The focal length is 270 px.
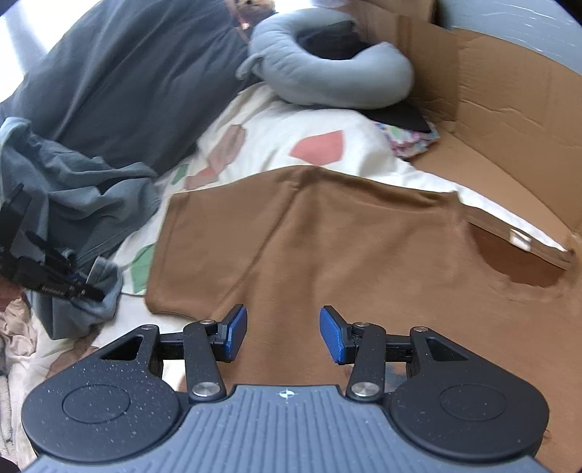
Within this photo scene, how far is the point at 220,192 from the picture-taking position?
374 millimetres

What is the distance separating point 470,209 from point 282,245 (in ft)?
0.76

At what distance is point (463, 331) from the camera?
0.648 feet

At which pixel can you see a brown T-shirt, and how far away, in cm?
(327, 233), 29.6 cm

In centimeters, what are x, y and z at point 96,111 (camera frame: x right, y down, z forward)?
(-35.4, -25.1, 36.1)

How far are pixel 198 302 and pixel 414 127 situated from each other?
0.42 metres

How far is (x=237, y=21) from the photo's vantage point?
0.41 metres

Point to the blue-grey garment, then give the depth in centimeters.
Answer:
(72, 189), 31.7 centimeters

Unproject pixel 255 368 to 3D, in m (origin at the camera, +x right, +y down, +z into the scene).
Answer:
(-0.029, 0.111, 0.225)

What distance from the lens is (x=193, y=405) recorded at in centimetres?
5.1

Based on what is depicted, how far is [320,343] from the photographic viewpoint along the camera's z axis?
0.23 metres

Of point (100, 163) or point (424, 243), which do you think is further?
point (100, 163)

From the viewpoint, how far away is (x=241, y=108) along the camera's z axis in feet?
1.47

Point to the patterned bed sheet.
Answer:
(291, 145)

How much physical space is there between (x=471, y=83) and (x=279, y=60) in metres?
0.33

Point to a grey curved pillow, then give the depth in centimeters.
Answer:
[327,72], 33.6 centimeters

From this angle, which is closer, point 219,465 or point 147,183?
point 219,465

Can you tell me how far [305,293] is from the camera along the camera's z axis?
0.855ft

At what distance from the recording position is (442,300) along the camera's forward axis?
22.1 centimetres

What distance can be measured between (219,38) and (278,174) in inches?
13.05

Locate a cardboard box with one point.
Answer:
(509, 120)

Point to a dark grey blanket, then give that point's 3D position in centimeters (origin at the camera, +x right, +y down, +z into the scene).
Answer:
(127, 72), at (-28.9, -31.3, 34.8)
